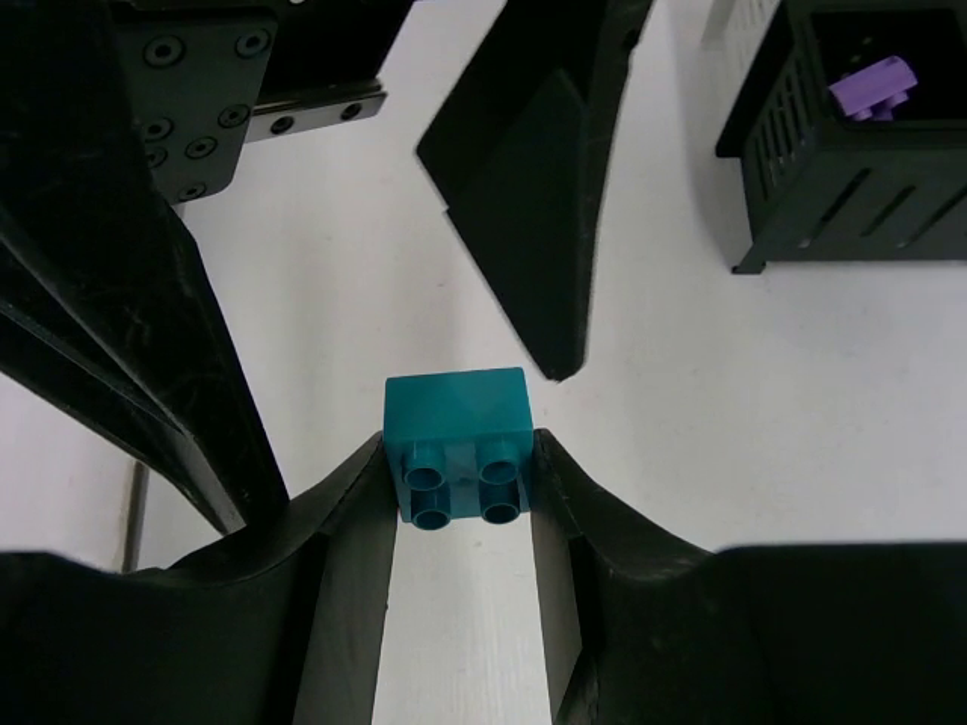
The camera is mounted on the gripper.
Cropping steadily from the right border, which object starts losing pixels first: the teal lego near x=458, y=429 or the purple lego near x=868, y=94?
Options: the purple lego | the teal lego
the purple lego

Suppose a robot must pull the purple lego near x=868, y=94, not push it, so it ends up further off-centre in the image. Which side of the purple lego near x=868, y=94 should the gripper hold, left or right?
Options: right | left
right

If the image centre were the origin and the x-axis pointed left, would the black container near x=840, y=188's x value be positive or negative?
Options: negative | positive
negative

